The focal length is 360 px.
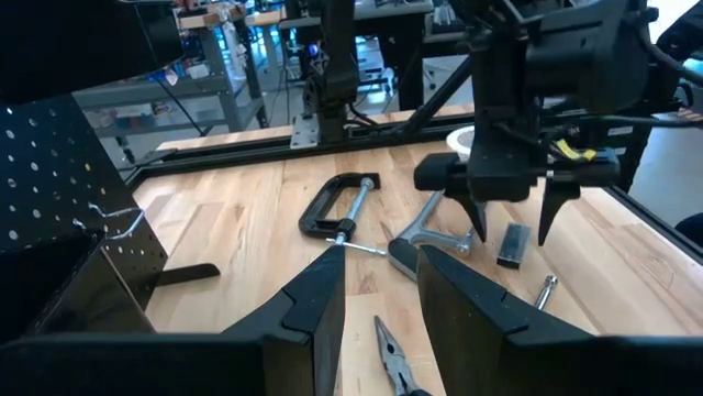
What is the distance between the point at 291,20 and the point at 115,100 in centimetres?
155.6

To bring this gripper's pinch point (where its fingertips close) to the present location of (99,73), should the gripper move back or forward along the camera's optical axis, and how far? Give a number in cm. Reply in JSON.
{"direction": "forward", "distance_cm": 10.9}

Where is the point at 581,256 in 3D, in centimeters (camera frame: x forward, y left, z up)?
(38.1, -24.6, -6.0)

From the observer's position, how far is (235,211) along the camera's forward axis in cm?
53.7

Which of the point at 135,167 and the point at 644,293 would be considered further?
the point at 135,167

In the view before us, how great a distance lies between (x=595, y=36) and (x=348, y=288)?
0.301 metres

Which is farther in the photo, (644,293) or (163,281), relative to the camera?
(163,281)

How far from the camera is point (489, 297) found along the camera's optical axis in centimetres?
7.0

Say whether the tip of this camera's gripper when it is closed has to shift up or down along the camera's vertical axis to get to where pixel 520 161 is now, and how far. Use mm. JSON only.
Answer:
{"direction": "up", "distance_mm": 53}

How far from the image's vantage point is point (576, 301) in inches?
13.09

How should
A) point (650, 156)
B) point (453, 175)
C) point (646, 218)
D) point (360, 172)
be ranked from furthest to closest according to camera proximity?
point (650, 156), point (360, 172), point (646, 218), point (453, 175)

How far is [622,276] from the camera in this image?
1.155 ft

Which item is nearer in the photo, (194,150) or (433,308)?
(433,308)

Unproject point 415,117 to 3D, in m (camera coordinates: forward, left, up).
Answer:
(0.671, -0.116, 0.159)

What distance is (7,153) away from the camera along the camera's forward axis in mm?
240

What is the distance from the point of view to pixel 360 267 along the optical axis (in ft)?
1.328

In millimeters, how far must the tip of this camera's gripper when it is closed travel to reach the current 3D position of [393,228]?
354

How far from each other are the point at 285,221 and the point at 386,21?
80.1cm

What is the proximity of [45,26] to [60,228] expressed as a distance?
14.8 centimetres

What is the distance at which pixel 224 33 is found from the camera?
7.032 ft

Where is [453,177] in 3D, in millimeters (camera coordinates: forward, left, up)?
(373, -103, 25)

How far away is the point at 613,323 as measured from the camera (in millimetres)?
309

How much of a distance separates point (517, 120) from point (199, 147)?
2.102ft

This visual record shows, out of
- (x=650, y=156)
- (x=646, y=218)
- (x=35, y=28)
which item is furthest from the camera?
(x=650, y=156)

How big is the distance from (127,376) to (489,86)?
1.093 feet

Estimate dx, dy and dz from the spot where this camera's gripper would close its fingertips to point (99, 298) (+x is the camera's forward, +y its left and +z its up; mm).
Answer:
(49, 125, -25)

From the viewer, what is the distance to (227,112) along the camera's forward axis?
2.101 meters
